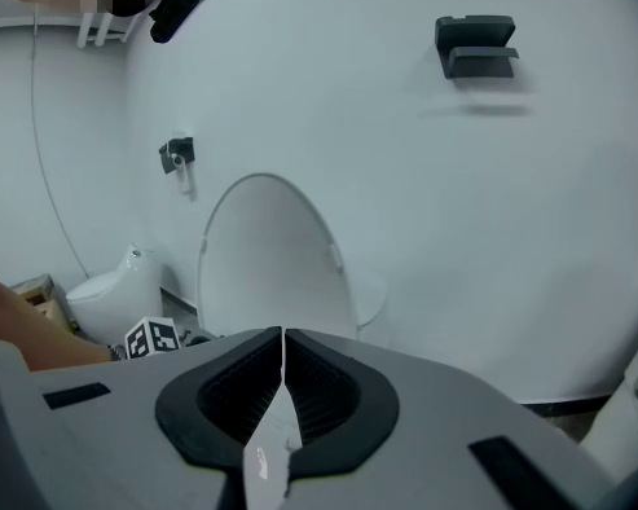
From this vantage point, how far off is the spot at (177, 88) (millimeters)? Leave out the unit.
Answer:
599
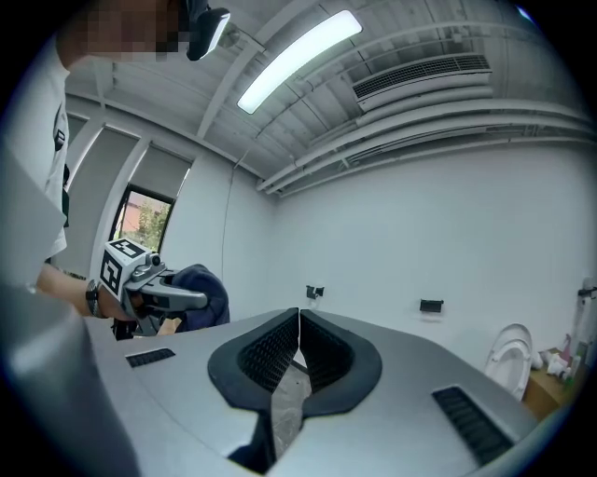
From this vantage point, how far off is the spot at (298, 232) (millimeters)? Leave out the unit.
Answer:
1961
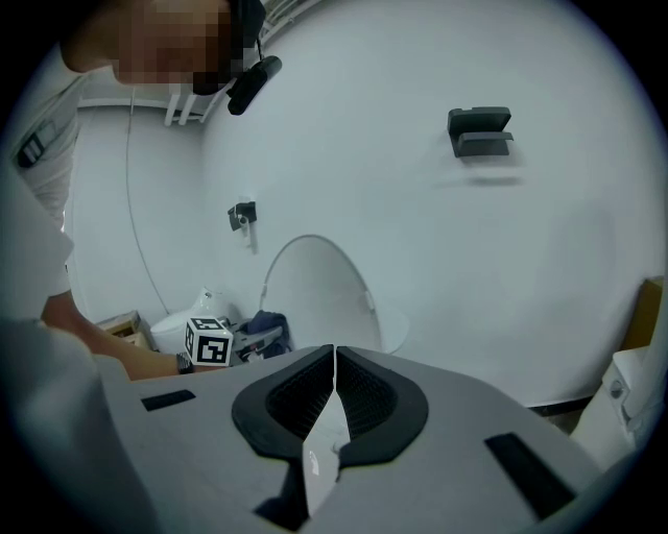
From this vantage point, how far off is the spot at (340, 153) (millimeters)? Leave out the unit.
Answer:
498
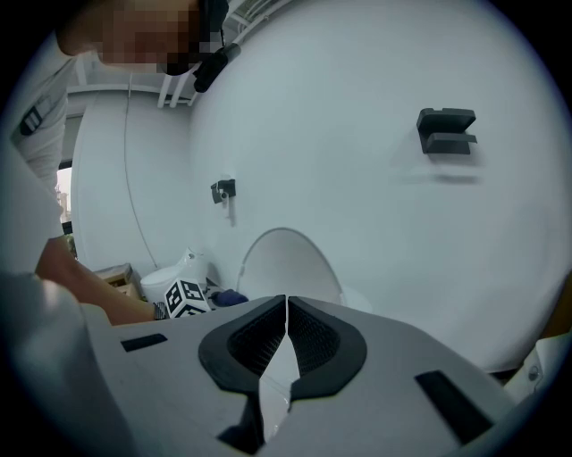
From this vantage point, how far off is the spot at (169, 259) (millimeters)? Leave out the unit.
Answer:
1274
